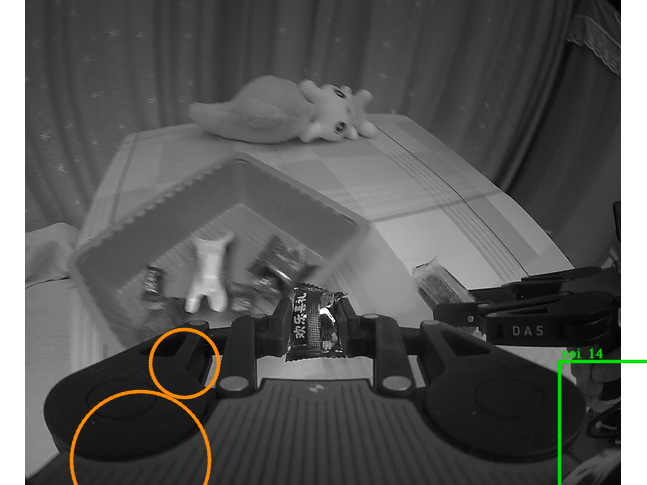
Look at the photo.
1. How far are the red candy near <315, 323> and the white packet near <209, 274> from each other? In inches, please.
6.7
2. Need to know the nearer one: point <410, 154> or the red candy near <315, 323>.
red candy near <315, 323>
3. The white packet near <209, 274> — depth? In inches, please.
10.7
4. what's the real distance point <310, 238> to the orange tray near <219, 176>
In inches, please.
5.7
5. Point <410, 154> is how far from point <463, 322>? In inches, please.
18.9
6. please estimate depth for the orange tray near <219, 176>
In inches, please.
13.5
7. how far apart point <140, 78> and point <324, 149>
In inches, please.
19.2
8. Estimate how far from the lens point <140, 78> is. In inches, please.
19.2
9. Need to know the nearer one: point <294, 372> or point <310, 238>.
point <294, 372>
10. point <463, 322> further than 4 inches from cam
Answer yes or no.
Yes
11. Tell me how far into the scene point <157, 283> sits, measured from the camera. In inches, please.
10.4
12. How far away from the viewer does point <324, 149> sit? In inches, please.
21.3
